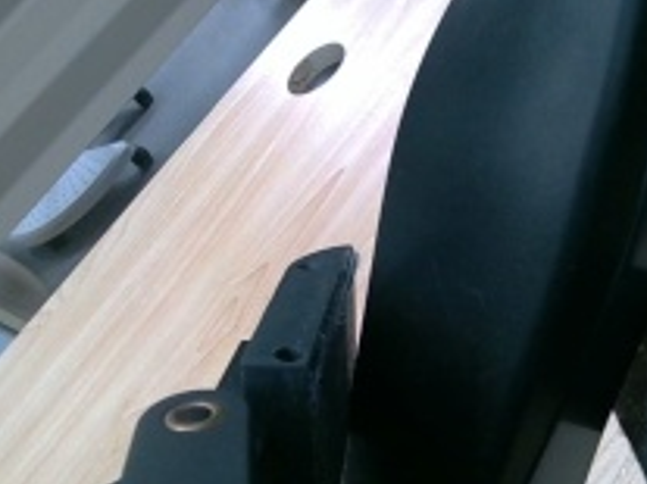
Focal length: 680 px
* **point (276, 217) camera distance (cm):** 41.7
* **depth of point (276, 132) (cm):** 47.5
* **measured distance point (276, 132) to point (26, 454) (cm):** 25.5
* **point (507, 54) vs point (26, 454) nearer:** point (507, 54)
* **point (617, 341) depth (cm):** 7.6
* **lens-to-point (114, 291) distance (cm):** 48.2
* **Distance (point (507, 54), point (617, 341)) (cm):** 3.7
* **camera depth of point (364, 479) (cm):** 9.1
